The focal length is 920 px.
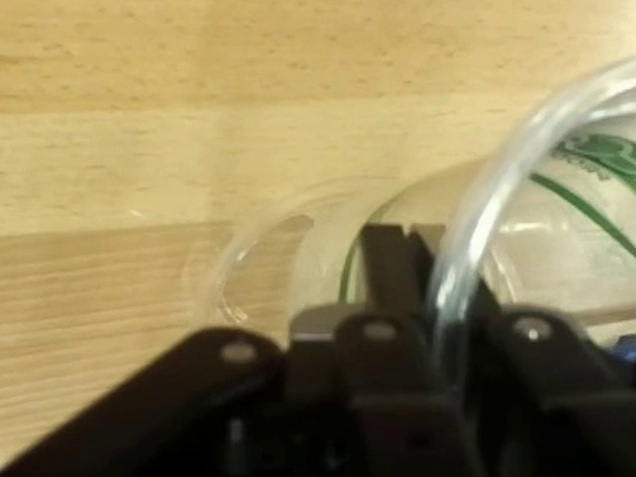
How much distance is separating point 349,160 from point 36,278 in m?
0.125

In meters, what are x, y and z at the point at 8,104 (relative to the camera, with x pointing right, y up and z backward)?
(-0.108, 0.047, -0.317)

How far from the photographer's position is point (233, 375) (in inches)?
4.71

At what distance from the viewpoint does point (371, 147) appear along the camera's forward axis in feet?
1.160

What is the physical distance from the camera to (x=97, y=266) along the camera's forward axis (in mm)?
336

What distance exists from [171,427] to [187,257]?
0.239 metres

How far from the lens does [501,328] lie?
0.134 m

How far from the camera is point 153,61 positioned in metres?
0.327

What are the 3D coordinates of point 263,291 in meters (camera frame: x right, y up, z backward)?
(-0.021, -0.020, -0.353)

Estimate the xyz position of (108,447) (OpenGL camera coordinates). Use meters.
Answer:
(-0.024, -0.024, -0.103)

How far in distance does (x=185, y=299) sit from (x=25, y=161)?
7.7cm

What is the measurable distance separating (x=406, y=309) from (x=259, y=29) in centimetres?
21.0

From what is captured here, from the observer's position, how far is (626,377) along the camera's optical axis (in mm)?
129

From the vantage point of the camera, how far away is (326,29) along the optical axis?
34.1cm

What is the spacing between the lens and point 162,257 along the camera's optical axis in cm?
34.1

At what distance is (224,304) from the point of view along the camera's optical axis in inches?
13.78

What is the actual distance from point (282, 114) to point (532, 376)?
234 millimetres
